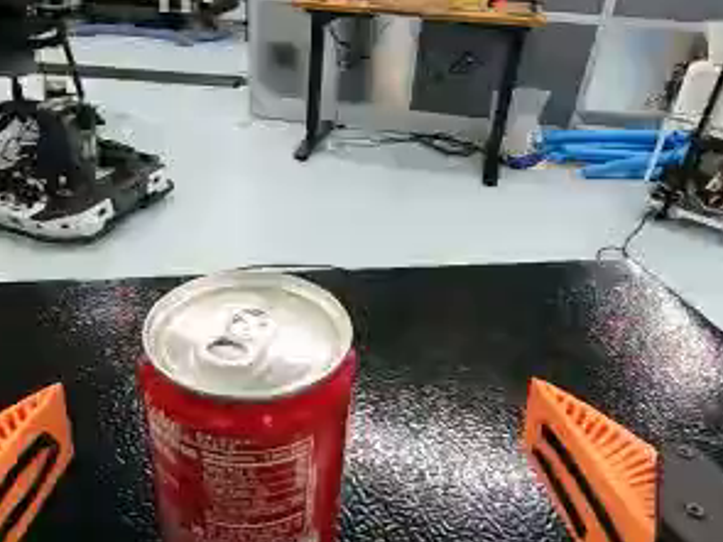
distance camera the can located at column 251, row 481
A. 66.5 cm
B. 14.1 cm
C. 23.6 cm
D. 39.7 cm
B. 14.1 cm
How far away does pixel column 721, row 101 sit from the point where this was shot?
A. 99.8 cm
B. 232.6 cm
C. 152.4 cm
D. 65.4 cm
B. 232.6 cm
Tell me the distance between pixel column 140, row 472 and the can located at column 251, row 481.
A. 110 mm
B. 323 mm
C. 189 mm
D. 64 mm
A. 110 mm
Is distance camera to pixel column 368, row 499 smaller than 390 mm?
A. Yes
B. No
A. Yes
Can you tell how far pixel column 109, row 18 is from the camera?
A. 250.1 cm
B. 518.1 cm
B. 518.1 cm
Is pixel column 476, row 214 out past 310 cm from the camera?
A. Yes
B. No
B. No
